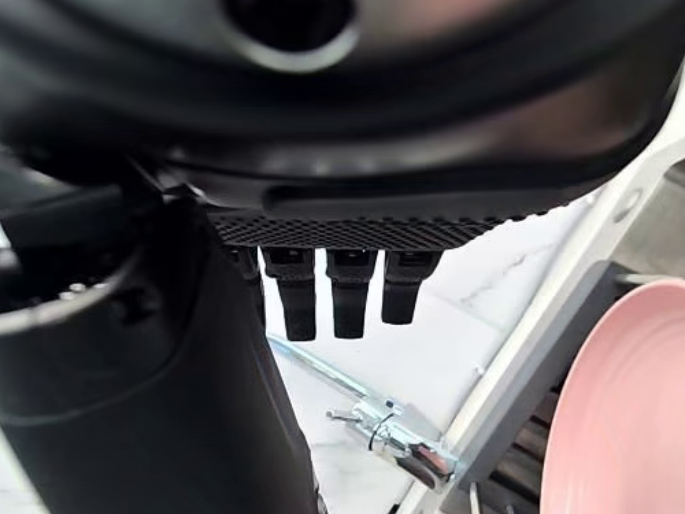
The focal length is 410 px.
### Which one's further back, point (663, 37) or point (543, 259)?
Point (543, 259)

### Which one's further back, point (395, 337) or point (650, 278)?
Point (395, 337)

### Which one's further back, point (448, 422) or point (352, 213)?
Point (448, 422)

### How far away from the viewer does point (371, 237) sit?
8.9 cm

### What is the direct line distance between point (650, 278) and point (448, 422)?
34.0 cm

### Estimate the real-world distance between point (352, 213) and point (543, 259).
47.9 cm

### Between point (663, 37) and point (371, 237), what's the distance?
5.4 cm

